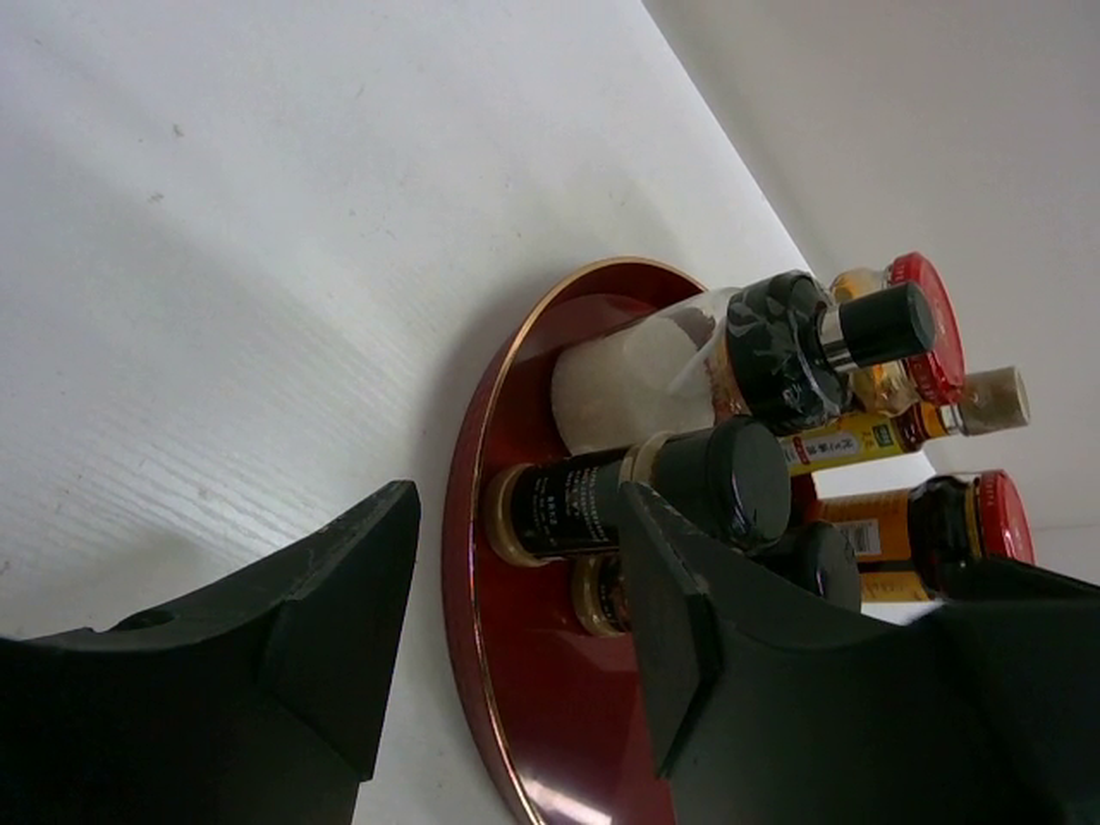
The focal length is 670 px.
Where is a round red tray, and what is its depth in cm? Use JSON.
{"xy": [552, 695], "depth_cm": 26.1}
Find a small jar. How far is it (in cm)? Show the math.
Pixel: (918, 537)
Endpoints: (912, 490), (933, 596)
Apparent size = sqrt((933 - 912)**2 + (596 - 490)**2) = 108 px
Actual size ~ 5.1 cm
Distance = focal length * actual size / apparent size = 670 * 5.1 / 108 = 31.6 cm
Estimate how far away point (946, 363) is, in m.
0.27
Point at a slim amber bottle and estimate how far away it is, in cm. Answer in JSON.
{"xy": [990, 404], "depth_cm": 29.6}
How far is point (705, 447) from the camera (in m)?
0.19
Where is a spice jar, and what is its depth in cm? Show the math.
Pixel: (765, 351)
Endpoints: (552, 410), (932, 319)
Apparent size = sqrt((932 - 552)**2 + (410 - 319)**2) = 391 px
Actual size ~ 14.4 cm
Distance = focal length * actual size / apparent size = 670 * 14.4 / 391 = 24.7 cm
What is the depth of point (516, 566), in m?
0.26
